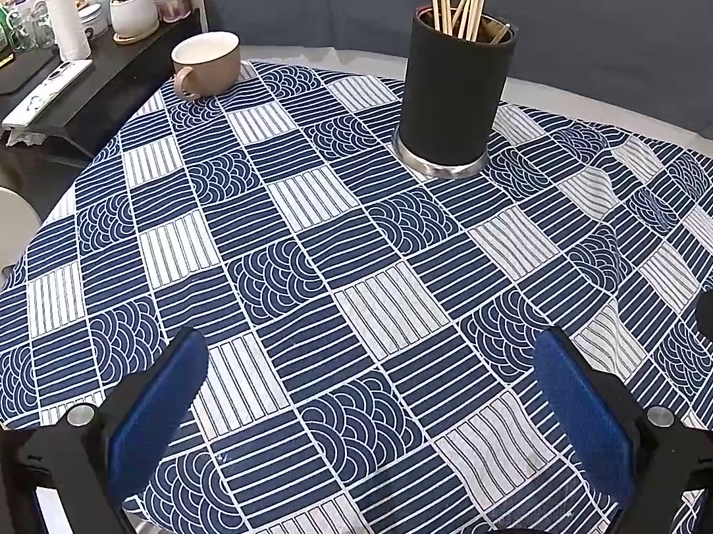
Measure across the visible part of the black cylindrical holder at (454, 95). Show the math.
Actual span ≈ 9.8 cm
Edges: (404, 87), (498, 101)
Span in the image = √((498 - 404)² + (101 - 87)²) = 95 px
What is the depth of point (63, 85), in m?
0.444
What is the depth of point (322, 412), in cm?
27.7
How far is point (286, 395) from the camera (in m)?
0.284
